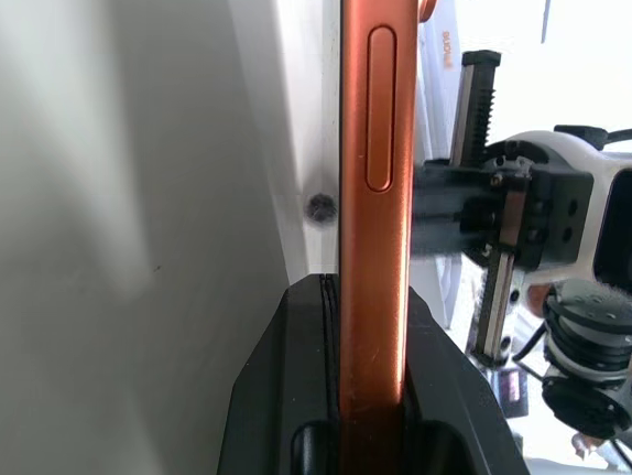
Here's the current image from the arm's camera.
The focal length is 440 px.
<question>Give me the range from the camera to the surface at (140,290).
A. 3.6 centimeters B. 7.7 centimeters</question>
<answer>B. 7.7 centimeters</answer>
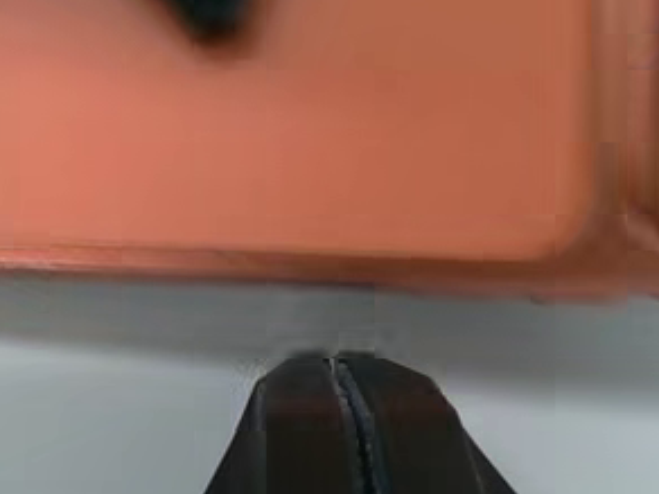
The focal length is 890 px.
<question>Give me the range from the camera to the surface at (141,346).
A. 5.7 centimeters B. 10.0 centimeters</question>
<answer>B. 10.0 centimeters</answer>
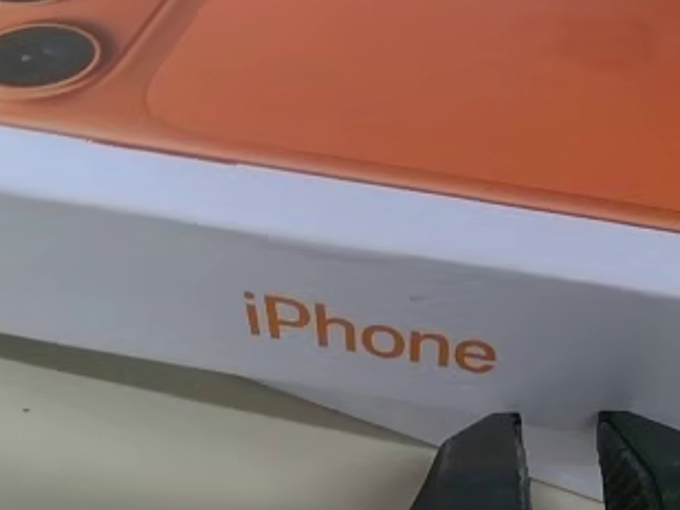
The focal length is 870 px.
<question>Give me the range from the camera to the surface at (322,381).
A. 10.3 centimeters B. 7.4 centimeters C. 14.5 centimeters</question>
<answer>A. 10.3 centimeters</answer>
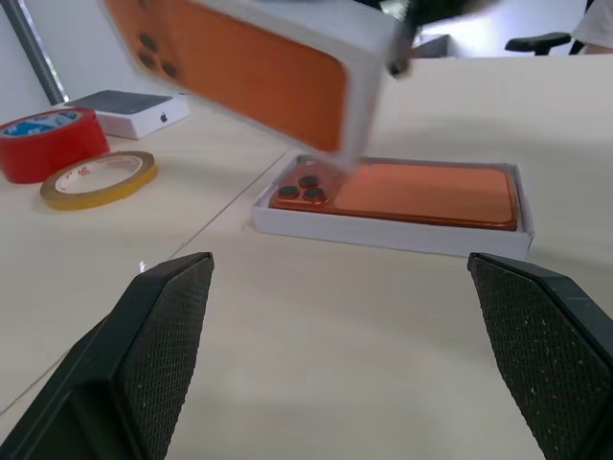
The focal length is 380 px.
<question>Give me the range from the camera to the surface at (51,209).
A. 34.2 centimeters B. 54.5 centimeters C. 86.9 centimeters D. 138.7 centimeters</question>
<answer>A. 34.2 centimeters</answer>
